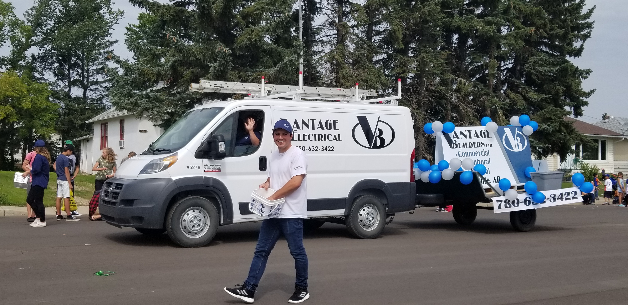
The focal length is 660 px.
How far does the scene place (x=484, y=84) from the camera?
35.5 m

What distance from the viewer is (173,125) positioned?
11.5 meters

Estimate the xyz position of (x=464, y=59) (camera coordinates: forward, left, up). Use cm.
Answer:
(3466, -796, 494)

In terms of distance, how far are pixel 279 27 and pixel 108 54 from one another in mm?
7816

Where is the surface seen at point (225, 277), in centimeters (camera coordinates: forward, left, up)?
(791, 105, -149)

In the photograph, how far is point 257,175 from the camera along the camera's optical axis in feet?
35.0

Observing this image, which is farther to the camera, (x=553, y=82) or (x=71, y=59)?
(x=71, y=59)

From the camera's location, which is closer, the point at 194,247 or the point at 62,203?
the point at 194,247

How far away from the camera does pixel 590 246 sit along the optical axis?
11.5 metres

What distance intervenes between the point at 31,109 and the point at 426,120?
88.5 feet

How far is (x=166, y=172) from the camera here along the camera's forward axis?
32.9 ft

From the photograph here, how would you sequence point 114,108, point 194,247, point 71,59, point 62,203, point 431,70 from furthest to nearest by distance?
point 71,59, point 431,70, point 114,108, point 62,203, point 194,247

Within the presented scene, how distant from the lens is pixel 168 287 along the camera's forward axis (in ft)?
24.1

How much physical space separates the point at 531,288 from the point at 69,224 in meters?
9.91

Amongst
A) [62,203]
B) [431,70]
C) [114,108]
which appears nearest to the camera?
[62,203]

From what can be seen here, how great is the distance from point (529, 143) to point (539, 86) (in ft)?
78.7

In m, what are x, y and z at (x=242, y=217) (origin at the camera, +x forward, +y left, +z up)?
(10.58, 1.13, -1.04)

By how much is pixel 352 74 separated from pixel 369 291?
20.6m

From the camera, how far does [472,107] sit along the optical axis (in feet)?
104

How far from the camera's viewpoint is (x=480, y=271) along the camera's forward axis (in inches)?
341

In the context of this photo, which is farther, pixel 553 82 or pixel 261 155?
pixel 553 82

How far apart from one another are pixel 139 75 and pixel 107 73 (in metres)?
1.23

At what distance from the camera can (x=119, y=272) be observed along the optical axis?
26.9 ft
